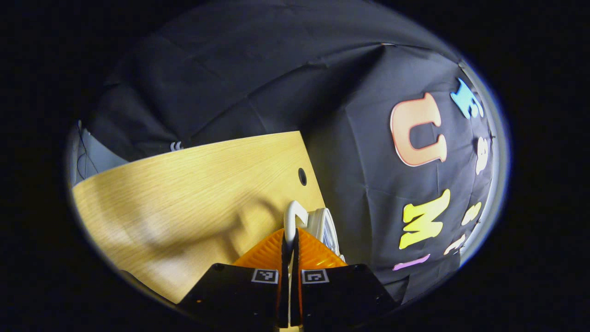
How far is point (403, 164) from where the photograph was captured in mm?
426

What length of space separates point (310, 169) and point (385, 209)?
1.183 ft

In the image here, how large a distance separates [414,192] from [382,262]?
20.70 inches

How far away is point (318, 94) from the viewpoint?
0.438 m

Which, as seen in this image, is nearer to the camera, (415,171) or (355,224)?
(415,171)

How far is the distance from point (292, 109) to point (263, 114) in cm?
11.8

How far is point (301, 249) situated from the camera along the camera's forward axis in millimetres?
101

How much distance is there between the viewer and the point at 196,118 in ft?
1.462

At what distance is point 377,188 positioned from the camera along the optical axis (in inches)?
18.75

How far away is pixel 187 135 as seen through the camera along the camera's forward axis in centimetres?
50.4

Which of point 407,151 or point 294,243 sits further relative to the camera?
point 407,151

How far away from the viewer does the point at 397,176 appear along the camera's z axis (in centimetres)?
44.4

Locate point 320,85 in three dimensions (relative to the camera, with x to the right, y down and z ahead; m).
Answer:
(0.089, -0.315, 0.420)

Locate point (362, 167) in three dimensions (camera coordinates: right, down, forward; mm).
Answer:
(239, -1, 472)

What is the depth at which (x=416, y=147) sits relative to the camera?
393 mm

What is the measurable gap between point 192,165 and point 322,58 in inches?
19.57

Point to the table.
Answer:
(193, 198)

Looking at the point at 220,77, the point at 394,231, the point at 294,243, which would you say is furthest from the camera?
the point at 394,231
